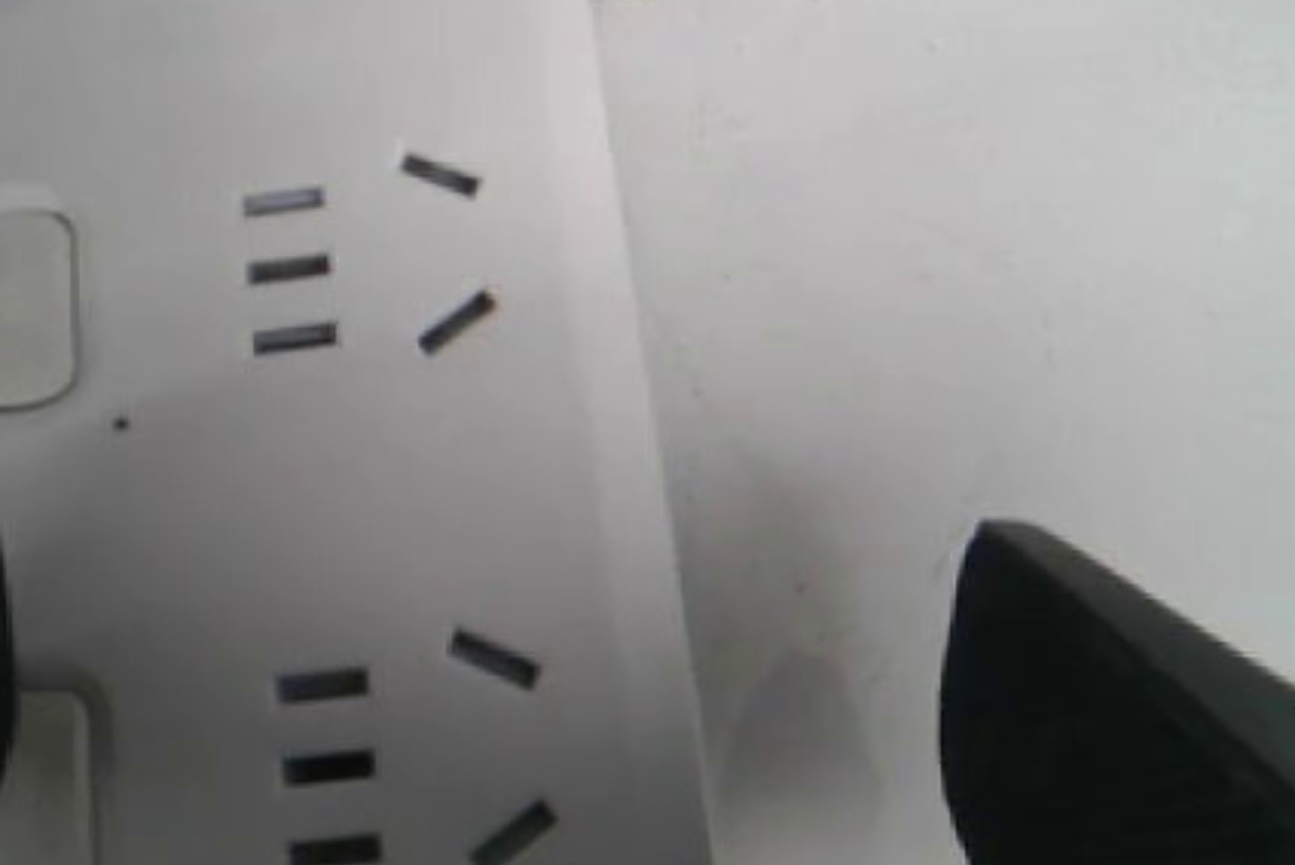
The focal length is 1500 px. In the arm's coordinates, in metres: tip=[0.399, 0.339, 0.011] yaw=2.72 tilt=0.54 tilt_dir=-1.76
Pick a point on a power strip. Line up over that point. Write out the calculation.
Power strip: pixel (239, 264)
Going straight down, the gripper lands at: (477, 705)
Gap right in the image ≈ -0.020 m
Gap up in the image ≈ 0.035 m
Image right, in the arm's axes = (cos(yaw), sin(yaw)) = (cos(2.72), sin(2.72)) = (-0.912, 0.409)
Image up, in the arm's axes = (-sin(yaw), cos(yaw)) = (-0.409, -0.912)
Move = gap right × image right + gap up × image up = -0.020 × (-0.912, 0.409) + 0.035 × (-0.409, -0.912) = (0.004, -0.040) m
New position = tip + move = (0.399, 0.339) + (0.004, -0.040) = (0.403, 0.299) m
Length of the move = √(0.004² + (-0.040)²) = 0.040 m
Lined up before moving (within 0.02 m)? 0.040 ≥ 0.02, so no
